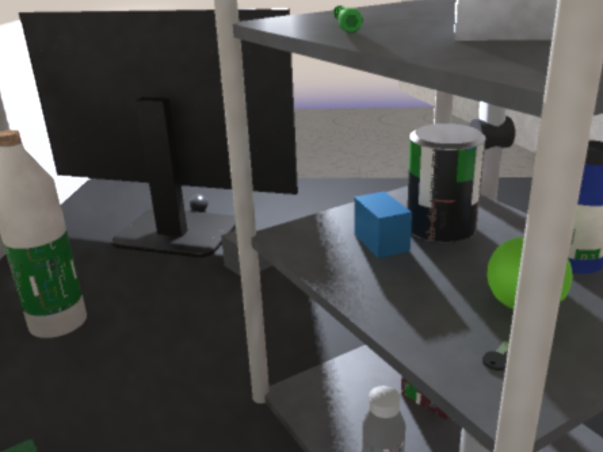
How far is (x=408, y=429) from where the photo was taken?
692mm

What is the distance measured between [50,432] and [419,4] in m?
0.66

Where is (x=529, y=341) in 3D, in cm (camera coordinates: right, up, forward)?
(12.3, -6.2, 32.2)

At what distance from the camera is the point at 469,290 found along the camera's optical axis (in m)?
0.54

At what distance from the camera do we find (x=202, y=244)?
1130 millimetres

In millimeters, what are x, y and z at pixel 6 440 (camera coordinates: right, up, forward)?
(-358, -260, 715)

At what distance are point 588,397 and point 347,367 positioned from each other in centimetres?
40.8

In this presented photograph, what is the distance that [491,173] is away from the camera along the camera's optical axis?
108.8cm

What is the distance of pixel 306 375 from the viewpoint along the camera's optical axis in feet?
2.57

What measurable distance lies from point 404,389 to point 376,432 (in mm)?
169

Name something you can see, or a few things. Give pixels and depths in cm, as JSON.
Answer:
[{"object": "can", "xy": [445, 182], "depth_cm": 58.6}, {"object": "block", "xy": [382, 223], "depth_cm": 58.4}]

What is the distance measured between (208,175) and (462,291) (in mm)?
675

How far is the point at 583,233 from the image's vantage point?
54.2 centimetres

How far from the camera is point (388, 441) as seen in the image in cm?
57.5

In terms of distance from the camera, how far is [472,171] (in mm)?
586
